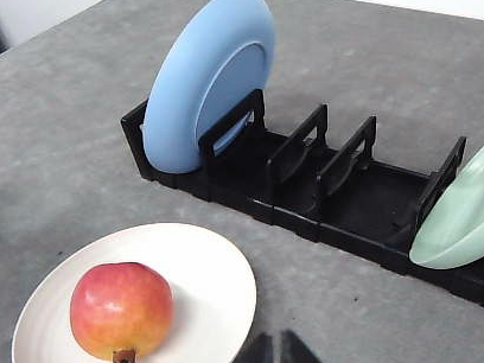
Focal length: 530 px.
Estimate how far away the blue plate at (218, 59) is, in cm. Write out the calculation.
Actual size ≈ 18.1 cm
Edge pixels: (146, 154), (266, 5)
Size in pixels = √((266 − 146)² + (154 − 5)²) = 191 px
Distance = focal length × actual size ÷ size in pixels = 530 × 18.1 ÷ 191 = 50.2 cm
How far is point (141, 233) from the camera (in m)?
0.51
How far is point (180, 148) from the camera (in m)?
0.51
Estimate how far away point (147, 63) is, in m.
0.81
